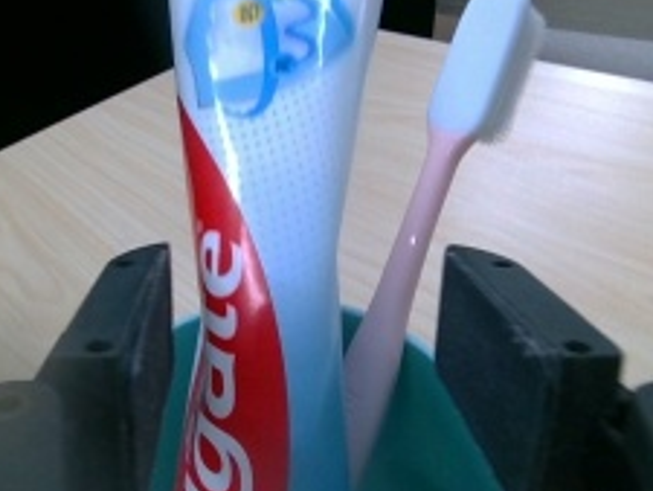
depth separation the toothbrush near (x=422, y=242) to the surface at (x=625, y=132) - 24.4 cm
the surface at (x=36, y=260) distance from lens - 33.6 cm
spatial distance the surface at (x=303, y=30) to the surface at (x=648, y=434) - 5.8 cm
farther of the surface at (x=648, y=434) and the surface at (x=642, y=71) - the surface at (x=642, y=71)
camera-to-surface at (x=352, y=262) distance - 30.3 cm
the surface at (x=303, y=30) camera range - 7.8 cm
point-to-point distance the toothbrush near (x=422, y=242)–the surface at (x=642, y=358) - 16.3 cm
